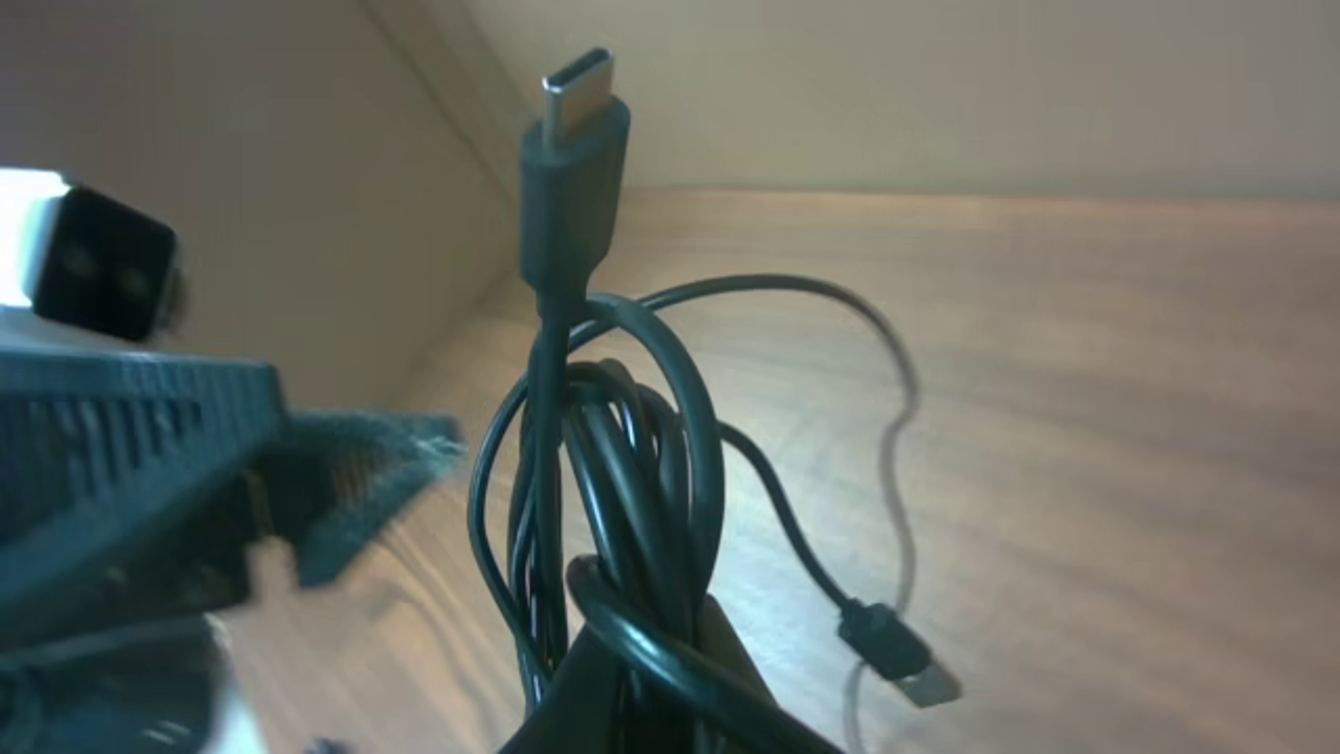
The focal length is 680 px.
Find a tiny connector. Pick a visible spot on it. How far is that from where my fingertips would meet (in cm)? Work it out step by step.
Where the fingertips would meet: at (661, 625), depth ≈ 9.5 cm
Tiny connector: at (876, 635), depth ≈ 43.4 cm
Ahead = object depth - fingertip depth = 43.4 - 9.5 = 33.9 cm
Right of the fingertips ≈ 13.7 cm
Down from the fingertips ≈ 13.2 cm
Straight-line distance = √(ahead² + right² + down²) = √(33.9² + 13.7² + 13.2²) = 38.9 cm
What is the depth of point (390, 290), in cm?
93.8
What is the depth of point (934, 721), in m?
0.388
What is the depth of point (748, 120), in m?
0.766
